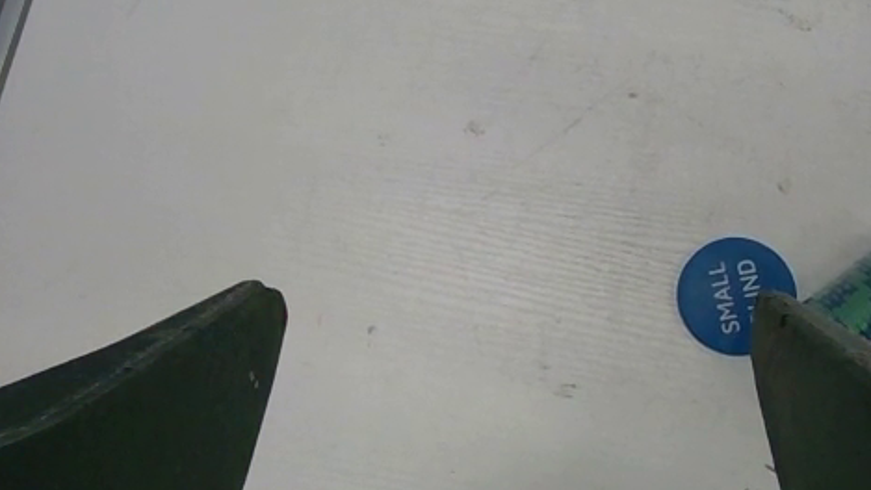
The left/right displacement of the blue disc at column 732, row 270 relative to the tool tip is eight centimetres right.
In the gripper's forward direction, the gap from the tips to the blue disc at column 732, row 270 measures eleven centimetres.
